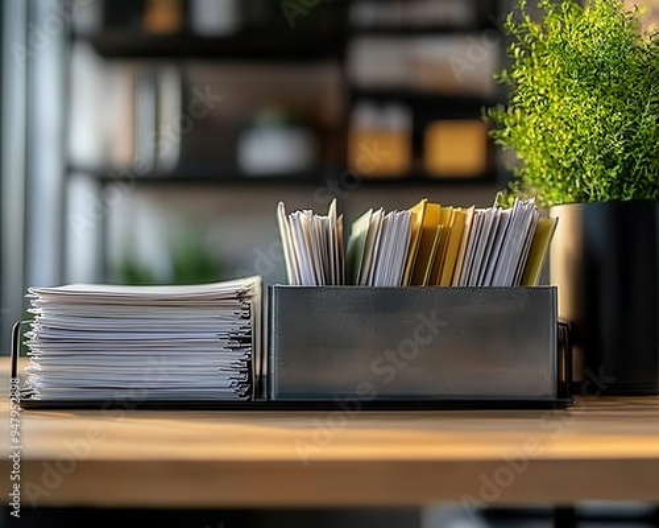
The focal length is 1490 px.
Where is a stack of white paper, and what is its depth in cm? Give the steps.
Pixel: (145, 341)
Edges: (27, 343), (258, 338)
Size in pixels = √((258 − 27)² + (343 − 338)²) = 231 px
Physical size ≈ 23.5 cm
Depth = focal length × physical size ÷ size in pixels = 1490 × 23.5 ÷ 231 = 151.6 cm
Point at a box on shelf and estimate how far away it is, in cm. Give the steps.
Pixel: (415, 343)
Edges: (268, 343), (563, 351)
Size in pixels = √((563 − 268)² + (351 − 343)²) = 295 px
Physical size ≈ 30.0 cm
Depth = focal length × physical size ÷ size in pixels = 1490 × 30.0 ÷ 295 = 151.5 cm
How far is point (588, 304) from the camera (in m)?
1.65
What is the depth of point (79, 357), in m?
1.50
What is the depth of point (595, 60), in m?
1.63
